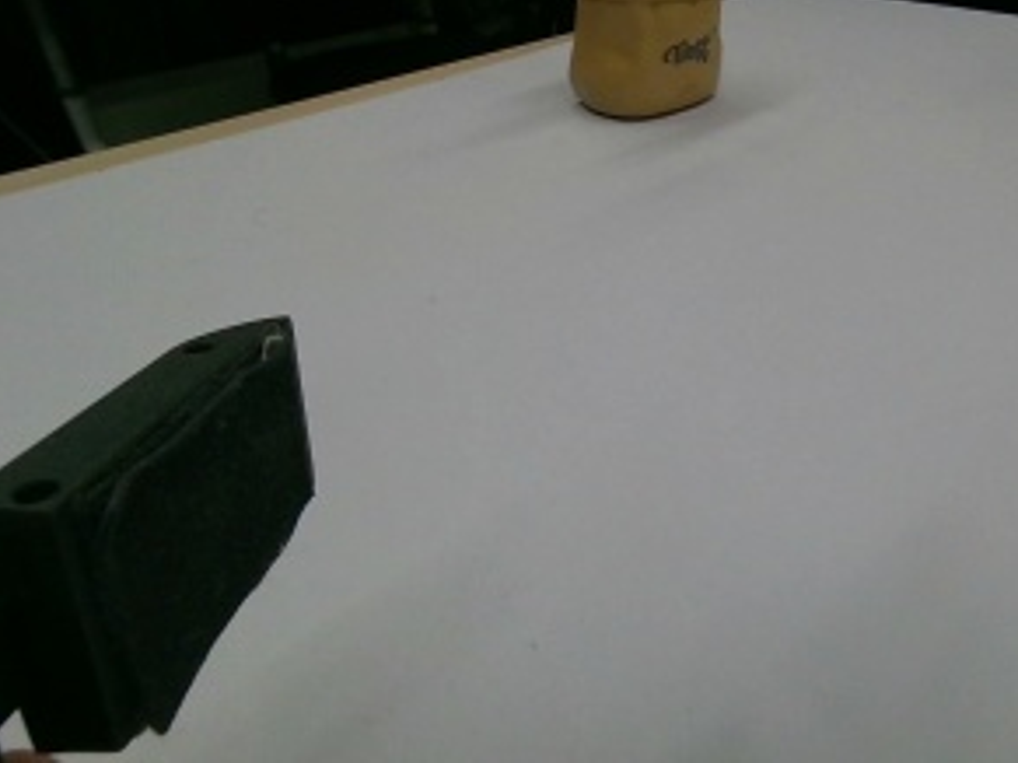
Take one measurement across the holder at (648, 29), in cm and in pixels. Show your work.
Physical span ≈ 7.7 cm
Edges: (574, 16), (720, 26)
Span in the image = sqrt((720 - 574)^2 + (26 - 16)^2) = 146 px
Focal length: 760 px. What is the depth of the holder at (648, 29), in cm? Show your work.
Depth = focal length * physical span / span in the image = 760 * 7.7 / 146 = 40.1 cm
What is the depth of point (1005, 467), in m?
0.187
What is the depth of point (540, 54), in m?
0.519
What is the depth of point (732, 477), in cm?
18.6
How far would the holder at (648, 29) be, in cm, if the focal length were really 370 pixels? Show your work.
Depth = focal length * physical span / span in the image = 370 * 7.7 / 146 = 19.5 cm
